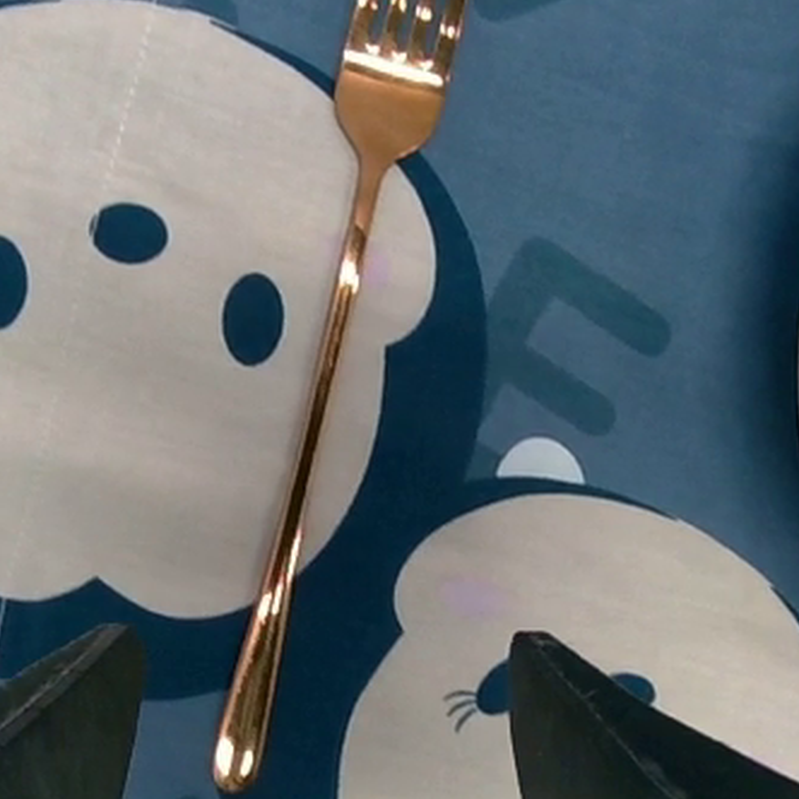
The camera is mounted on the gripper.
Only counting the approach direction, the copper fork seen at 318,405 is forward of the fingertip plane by 3in.
